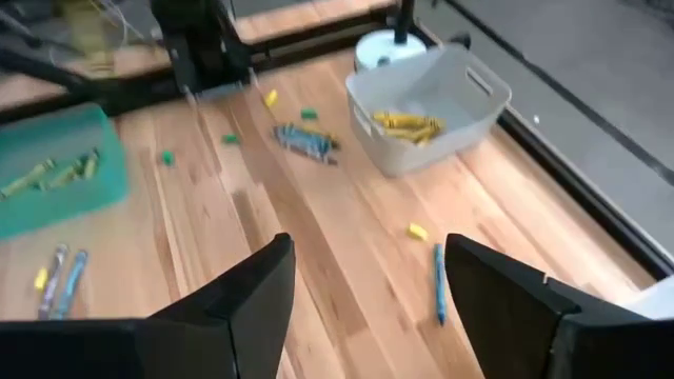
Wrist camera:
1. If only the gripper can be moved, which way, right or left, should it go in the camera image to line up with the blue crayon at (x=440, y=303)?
Right.
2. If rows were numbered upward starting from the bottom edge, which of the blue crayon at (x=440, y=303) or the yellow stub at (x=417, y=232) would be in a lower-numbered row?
The blue crayon.
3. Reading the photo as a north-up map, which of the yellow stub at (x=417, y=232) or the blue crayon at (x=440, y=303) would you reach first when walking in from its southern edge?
The blue crayon.
